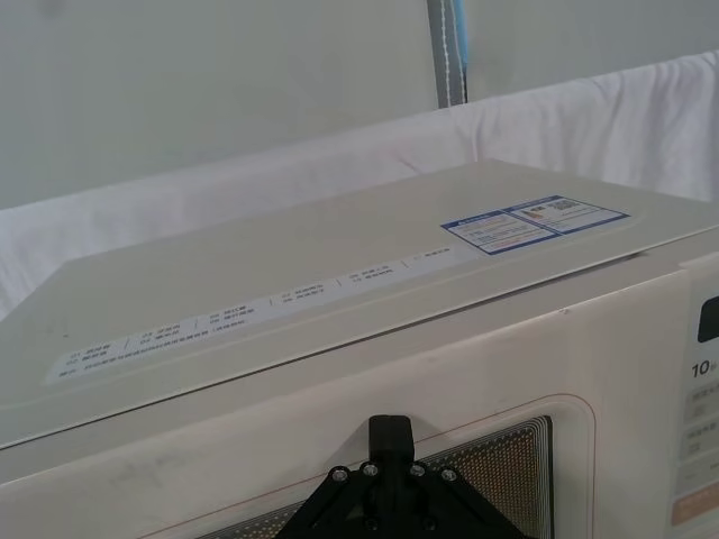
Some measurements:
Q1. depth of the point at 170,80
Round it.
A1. It's 64 cm away.

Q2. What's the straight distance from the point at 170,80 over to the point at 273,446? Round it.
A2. They're about 63 cm apart.

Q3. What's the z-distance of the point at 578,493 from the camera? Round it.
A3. Roughly 22 cm.

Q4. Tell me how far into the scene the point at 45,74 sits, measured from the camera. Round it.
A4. It's 60 cm away.

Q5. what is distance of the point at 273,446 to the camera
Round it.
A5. Roughly 17 cm from the viewpoint.

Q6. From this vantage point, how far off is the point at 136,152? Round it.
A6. 66 cm.

